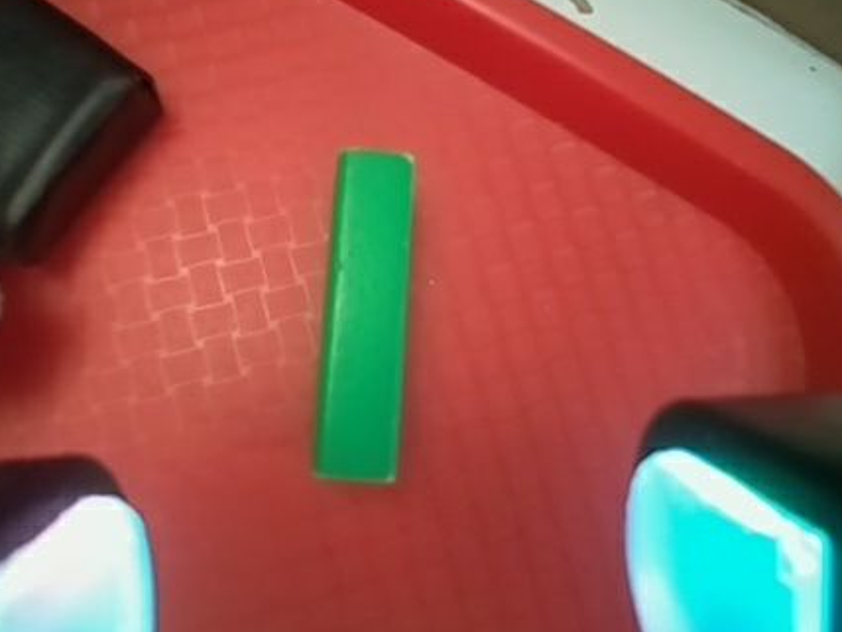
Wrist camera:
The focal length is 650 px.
The green block: how long?
Somewhere around 64 millimeters.
Depth of the green block from the viewer?
127 millimeters, roughly.
Judging by the image, how wide do you think the green block is?
Probably around 16 millimeters.
